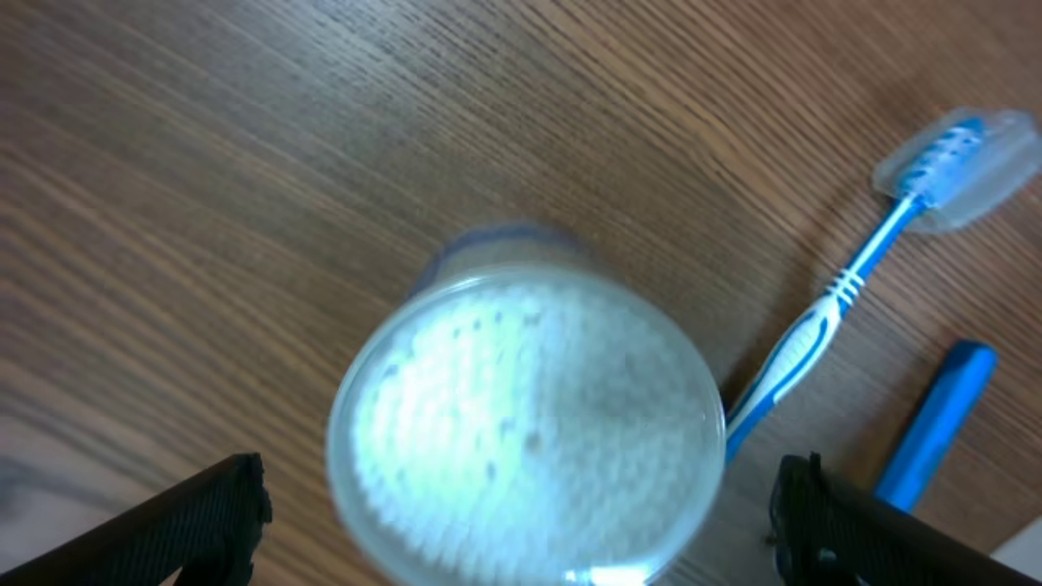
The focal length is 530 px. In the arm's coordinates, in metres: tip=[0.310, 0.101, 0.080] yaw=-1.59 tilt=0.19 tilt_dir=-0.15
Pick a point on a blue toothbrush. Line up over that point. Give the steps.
Blue toothbrush: pixel (928, 179)
Going straight down, the gripper lands at: (514, 320)
Gap right in the image: about 0.126 m
Gap up in the image: about 0.051 m
Image right, in the arm's axes = (cos(yaw), sin(yaw)) = (cos(-1.59), sin(-1.59)) = (-0.019, -1.000)
Image up, in the arm's axes = (-sin(yaw), cos(yaw)) = (1.000, -0.019)
Move = gap right * image right + gap up * image up = 0.126 * (-0.019, -1.000) + 0.051 * (1.000, -0.019) = (0.049, -0.127) m
New position = tip + move = (0.310, 0.101) + (0.049, -0.127) = (0.359, -0.026) m
Distance to move = sqrt(0.049^2 + (-0.127)^2) = 0.136 m
Lined up already (within 0.02 m)? 0.136 >= 0.02, so no
